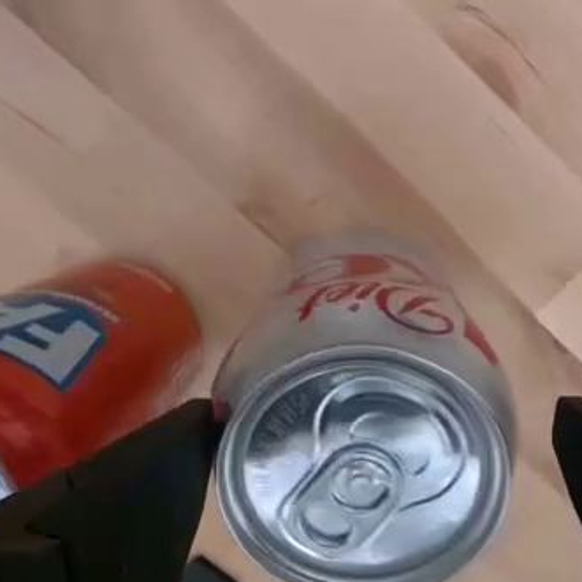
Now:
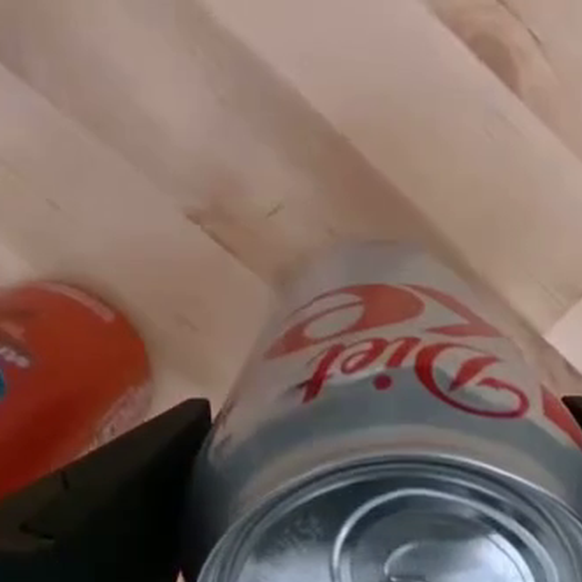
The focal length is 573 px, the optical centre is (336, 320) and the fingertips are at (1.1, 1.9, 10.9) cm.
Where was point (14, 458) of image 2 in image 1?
[119, 387]
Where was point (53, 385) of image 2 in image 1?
[137, 337]
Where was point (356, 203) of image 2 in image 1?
[379, 199]
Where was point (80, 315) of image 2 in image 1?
[147, 286]
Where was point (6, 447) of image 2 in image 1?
[113, 378]
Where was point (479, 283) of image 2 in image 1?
[481, 268]
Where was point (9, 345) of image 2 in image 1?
[103, 305]
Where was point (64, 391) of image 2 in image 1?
[144, 342]
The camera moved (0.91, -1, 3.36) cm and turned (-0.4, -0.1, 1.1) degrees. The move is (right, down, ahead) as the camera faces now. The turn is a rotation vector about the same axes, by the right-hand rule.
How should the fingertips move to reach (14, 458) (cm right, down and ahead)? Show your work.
Match in image 1: (119, 387)
Lens distortion: small
Corrected for the turn = (119, 387) rotated by (0.4, 0.1, -1.1) degrees = (122, 387)
Parallax in x = 122 - 14 = 108 px
Pixels from centre = 122 - 336 = -214 px
Depth = (focal length * move right - pixels from centre * move ahead) / parallax = (573 * 0.91 - (-214) * 3.36) / 108 = (521.43 - (-719.04)) / 108 = 1240.47 / 108 = 11.5 cm
Right of the camera = (x - centre x) * depth / focal length = (14 - 336) * 11.5 / 573 = -6.5 cm
Down from the camera = (y - centre y) * depth / focal length = (458 - 320) * 11.5 / 573 = 2.8 cm
Offset = (right, down, depth) - fingertips = (-6.5, 2.8, 11.5) - (1.1, 1.9, 10.9) = (-7.6, 0.9, 0.6) cm
Between the fingers? no
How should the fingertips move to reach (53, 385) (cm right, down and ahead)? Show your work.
Match in image 1: (137, 337)
Lens distortion: small
Corrected for the turn = (137, 337) rotated by (0.4, 0.1, -1.1) degrees = (138, 337)
Parallax in x = 138 - 53 = 85 px
Pixels from centre = 138 - 336 = -198 px
Depth = (focal length * move right - pixels from centre * move ahead) / parallax = (573 * 0.91 - (-198) * 3.36) / 85 = (521.43 - (-665.28)) / 85 = 1186.71 / 85 = 14.0 cm
Right of the camera = (x - centre x) * depth / focal length = (53 - 336) * 14.0 / 573 = -6.9 cm
Down from the camera = (y - centre y) * depth / focal length = (385 - 320) * 14.0 / 573 = 1.6 cm
Offset = (right, down, depth) - fingertips = (-6.9, 1.6, 14.0) - (1.1, 1.9, 10.9) = (-8.0, -0.3, 3.1) cm
Between the fingers? no
